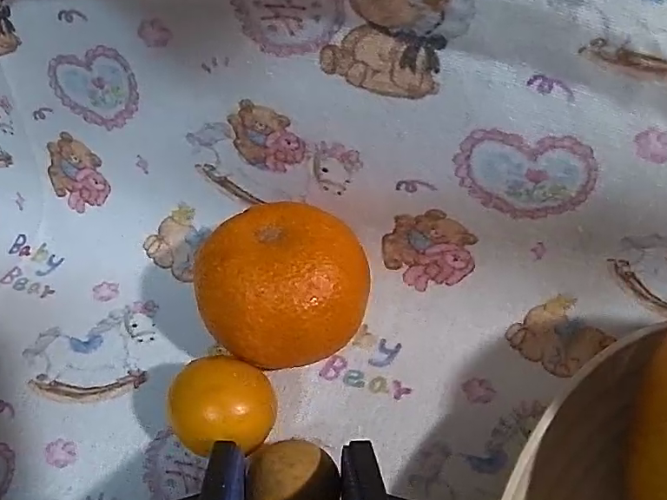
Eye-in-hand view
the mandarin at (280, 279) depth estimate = 13.7 cm
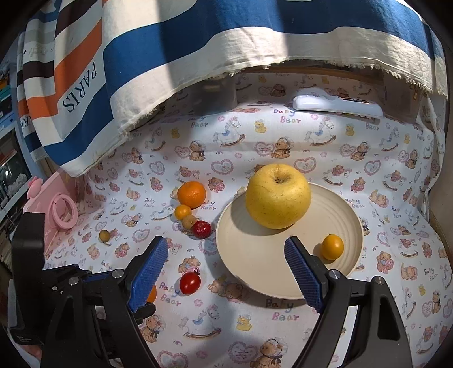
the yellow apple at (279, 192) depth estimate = 19.1 cm
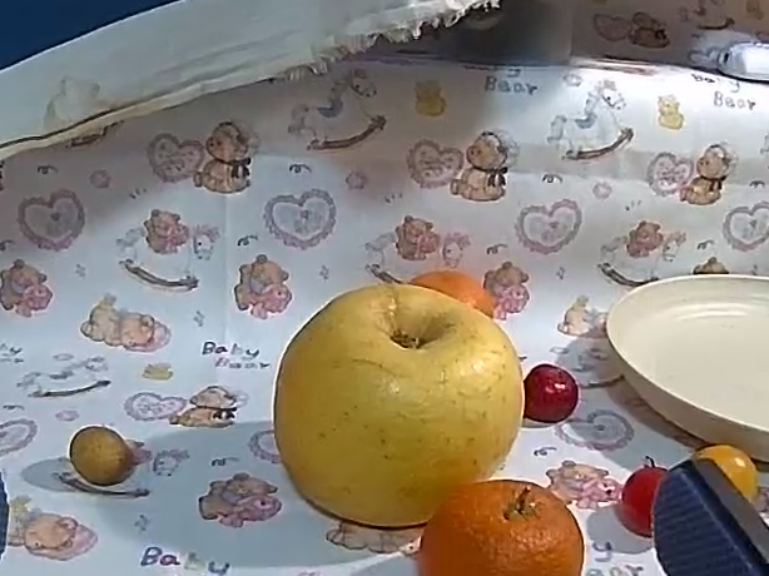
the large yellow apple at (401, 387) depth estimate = 23.8 cm
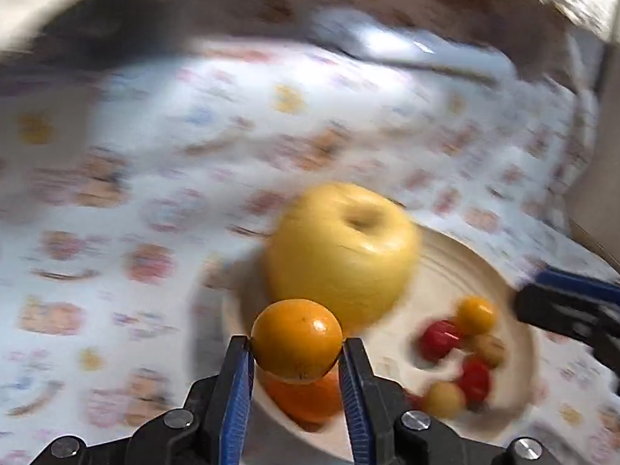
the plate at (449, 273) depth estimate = 27.5 cm
